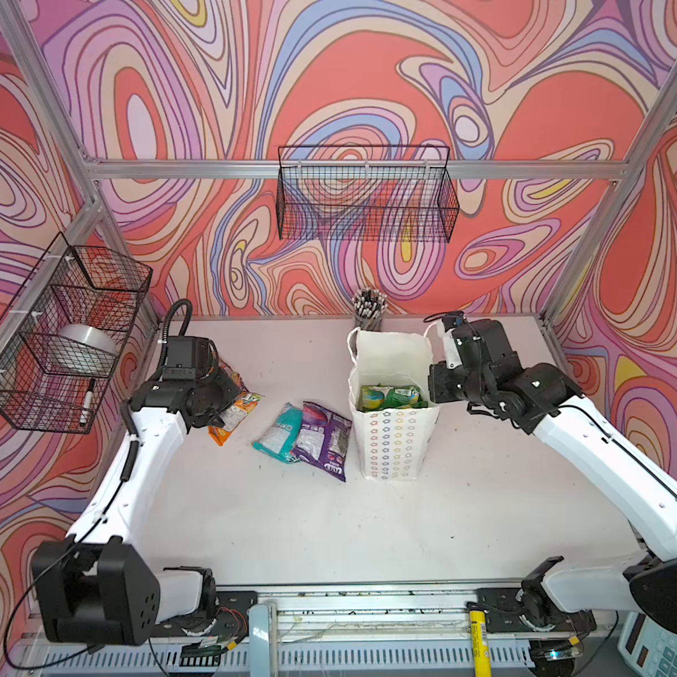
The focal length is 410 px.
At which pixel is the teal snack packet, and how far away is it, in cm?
(281, 442), 93.1 cm
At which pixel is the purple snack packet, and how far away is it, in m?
(323, 435), 0.923 m
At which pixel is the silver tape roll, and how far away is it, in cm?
(78, 348), 71.1 cm
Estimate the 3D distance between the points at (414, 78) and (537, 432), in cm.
72.8
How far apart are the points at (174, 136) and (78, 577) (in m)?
0.844
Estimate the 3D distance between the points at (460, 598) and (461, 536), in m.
0.112
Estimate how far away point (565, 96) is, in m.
0.836
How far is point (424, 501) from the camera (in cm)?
89.2
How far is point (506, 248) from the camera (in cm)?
112.4
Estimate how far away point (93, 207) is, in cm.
94.4
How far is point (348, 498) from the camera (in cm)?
90.0
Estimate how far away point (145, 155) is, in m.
0.914
